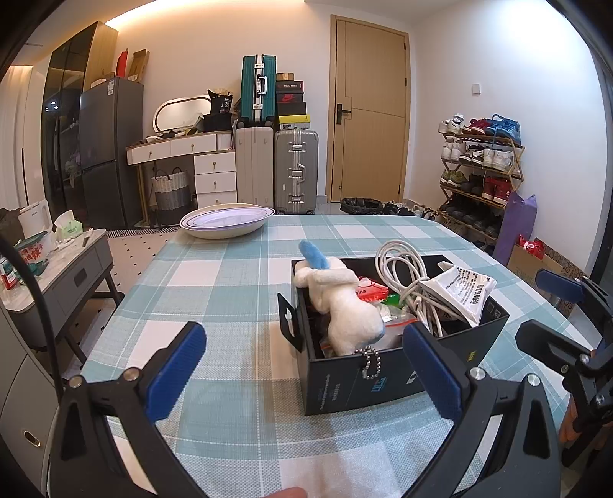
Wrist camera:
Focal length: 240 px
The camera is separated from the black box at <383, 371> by 0.132 m.
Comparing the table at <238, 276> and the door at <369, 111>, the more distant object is the door.
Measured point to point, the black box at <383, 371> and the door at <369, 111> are 2.565 m apart.
